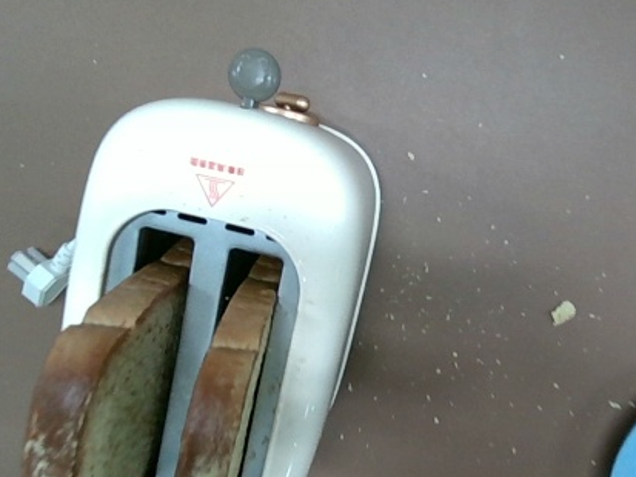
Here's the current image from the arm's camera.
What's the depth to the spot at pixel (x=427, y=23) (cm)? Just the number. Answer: 40.0
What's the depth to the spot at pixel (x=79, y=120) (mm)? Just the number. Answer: 437
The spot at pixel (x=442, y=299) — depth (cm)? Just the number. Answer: 42.2
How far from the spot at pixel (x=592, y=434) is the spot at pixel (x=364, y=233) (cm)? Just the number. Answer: 26.9
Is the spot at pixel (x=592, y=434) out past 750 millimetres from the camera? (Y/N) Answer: N
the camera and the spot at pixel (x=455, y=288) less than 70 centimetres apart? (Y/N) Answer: Y
